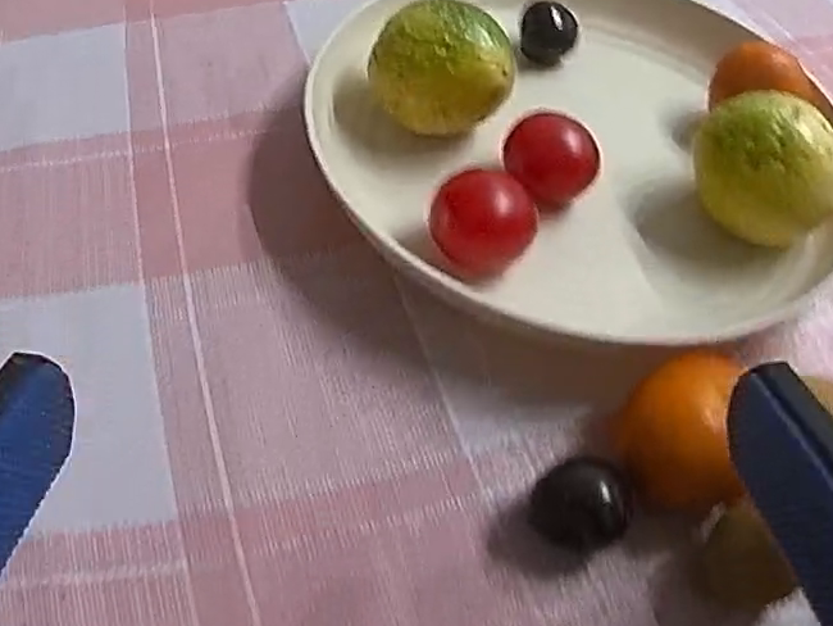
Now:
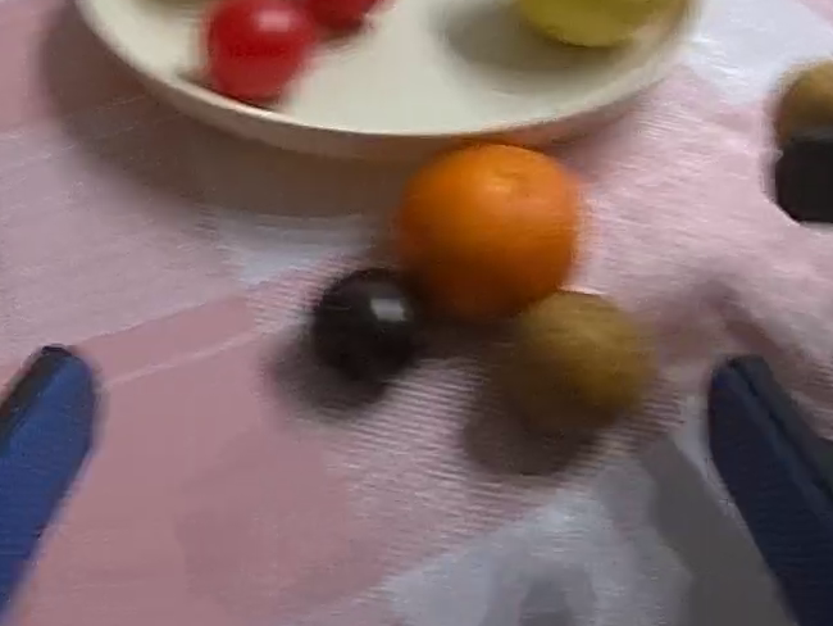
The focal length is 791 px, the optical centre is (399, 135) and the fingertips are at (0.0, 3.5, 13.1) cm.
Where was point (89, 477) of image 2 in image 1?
[323, 614]
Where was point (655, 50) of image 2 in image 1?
[820, 255]
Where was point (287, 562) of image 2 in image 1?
out of view
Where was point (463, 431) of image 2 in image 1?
[658, 598]
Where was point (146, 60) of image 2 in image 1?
[370, 221]
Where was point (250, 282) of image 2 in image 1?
[470, 450]
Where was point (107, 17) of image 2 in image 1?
[331, 168]
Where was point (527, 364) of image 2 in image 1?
[720, 550]
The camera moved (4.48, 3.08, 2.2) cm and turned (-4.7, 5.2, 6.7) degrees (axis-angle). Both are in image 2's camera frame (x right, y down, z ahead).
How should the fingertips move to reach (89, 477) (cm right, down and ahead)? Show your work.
Match in image 1: (323, 614)
Lens distortion: too large to triangulate
Depth ≈ 14.7 cm
Right of the camera ≈ -6.6 cm
Down from the camera ≈ 7.2 cm
From the fingertips = (right, down, depth) - fingertips = (-6.6, 7.2, 14.7) - (0.0, 3.5, 13.1) = (-6.6, 3.7, 1.6) cm
Would the fingertips close on that exact spot? no
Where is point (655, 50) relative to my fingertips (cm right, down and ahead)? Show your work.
Match in image 1: (820, 255)
Lens distortion: too large to triangulate
Depth ≈ 22.4 cm
Right of the camera ≈ 7.5 cm
Down from the camera ≈ -2.5 cm
From the fingertips = (right, down, depth) - fingertips = (7.5, -2.5, 22.4) - (0.0, 3.5, 13.1) = (7.5, -6.0, 9.3) cm
Would the fingertips close on that exact spot? no
